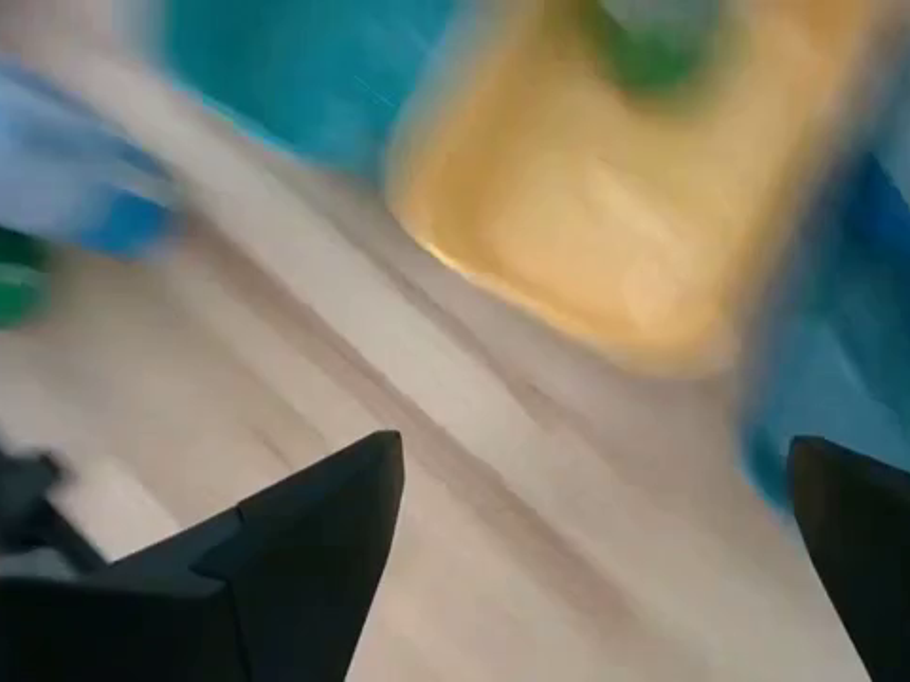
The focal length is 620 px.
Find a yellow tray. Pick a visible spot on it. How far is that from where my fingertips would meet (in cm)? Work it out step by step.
Where the fingertips would meet: at (597, 450), depth ≈ 10.9 cm
Yellow tray: at (605, 201), depth ≈ 30.7 cm
Forward = object depth − fingertip depth = 30.7 − 10.9 = 19.8 cm
Right of the fingertips ≈ 2.3 cm
Down from the fingertips ≈ -9.1 cm
Straight-line distance = √(forward² + right² + down²) = √(19.8² + 2.3² + (-9.1)²) = 21.9 cm
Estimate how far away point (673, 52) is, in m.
0.265
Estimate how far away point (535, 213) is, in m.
0.313
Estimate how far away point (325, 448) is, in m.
0.321
